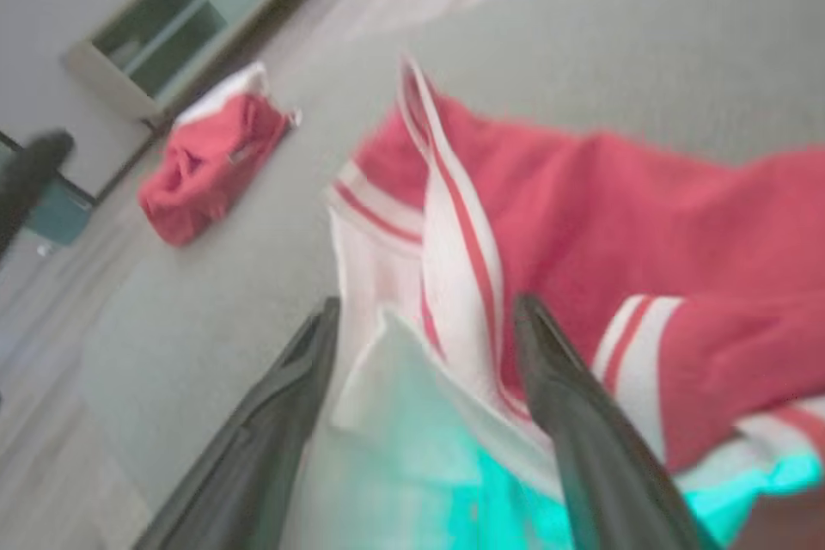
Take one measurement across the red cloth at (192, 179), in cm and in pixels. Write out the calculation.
Physical size ≈ 15.1 cm
Edge pixels: (156, 230), (256, 94)
Apparent size = √((256 - 156)² + (230 - 94)²) = 169 px
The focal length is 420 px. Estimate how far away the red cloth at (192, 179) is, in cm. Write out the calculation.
Distance = focal length · physical size / apparent size = 420 · 15.1 / 169 = 37.5 cm
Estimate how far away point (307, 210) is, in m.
0.302
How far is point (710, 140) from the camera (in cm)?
16.9
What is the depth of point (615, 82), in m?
0.216
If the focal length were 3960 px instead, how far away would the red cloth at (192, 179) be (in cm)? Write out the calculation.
Distance = focal length · physical size / apparent size = 3960 · 15.1 / 169 = 353.8 cm
